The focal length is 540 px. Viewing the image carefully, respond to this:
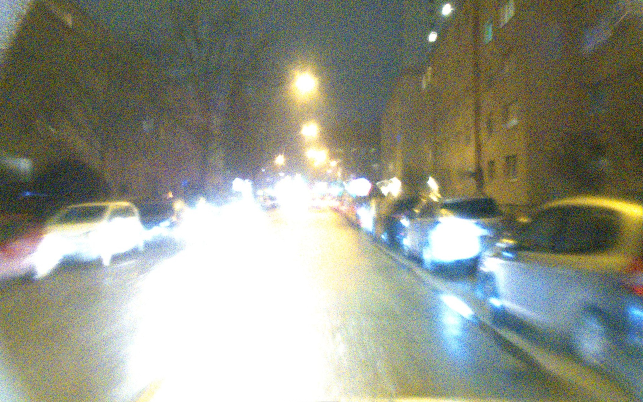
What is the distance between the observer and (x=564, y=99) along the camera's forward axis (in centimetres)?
2695

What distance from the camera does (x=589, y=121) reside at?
25826 millimetres

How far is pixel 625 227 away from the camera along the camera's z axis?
14.6ft

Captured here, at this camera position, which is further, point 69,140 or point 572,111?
point 69,140

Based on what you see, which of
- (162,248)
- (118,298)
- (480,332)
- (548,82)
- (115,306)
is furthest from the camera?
(548,82)

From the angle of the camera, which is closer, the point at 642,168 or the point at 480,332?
the point at 480,332

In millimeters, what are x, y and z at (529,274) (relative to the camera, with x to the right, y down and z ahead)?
(2146, 775, 5721)

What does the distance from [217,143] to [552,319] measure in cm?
4739

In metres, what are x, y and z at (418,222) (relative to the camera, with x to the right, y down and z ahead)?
(2.23, 0.58, 13.11)

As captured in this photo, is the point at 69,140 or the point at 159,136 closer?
the point at 159,136

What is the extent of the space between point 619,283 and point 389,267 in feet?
27.3

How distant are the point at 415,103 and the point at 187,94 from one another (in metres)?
42.8

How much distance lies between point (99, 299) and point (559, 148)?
80.5ft

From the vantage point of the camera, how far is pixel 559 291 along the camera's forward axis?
5.12 m

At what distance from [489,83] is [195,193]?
33.3 m

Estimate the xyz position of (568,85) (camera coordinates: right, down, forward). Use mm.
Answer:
(12033, -5320, 26932)

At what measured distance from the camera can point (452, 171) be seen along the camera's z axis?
41557mm

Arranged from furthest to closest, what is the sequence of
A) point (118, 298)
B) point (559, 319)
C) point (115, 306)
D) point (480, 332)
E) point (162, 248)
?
point (162, 248)
point (480, 332)
point (118, 298)
point (115, 306)
point (559, 319)

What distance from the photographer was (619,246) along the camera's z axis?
430cm

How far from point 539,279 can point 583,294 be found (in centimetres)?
79

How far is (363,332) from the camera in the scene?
6.41 m

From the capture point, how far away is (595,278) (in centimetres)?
447

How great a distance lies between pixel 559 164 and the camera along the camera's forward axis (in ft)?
88.4
